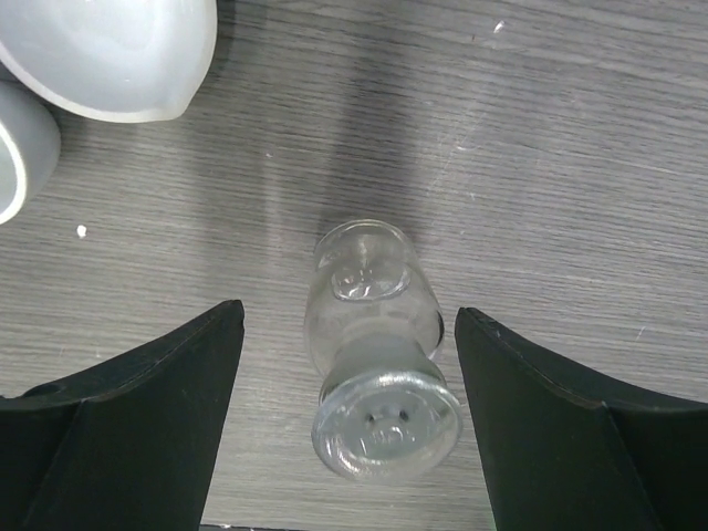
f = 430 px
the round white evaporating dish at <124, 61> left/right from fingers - 0.067 m to the left
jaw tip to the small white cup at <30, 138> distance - 0.111 m
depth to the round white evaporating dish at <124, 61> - 0.129 m
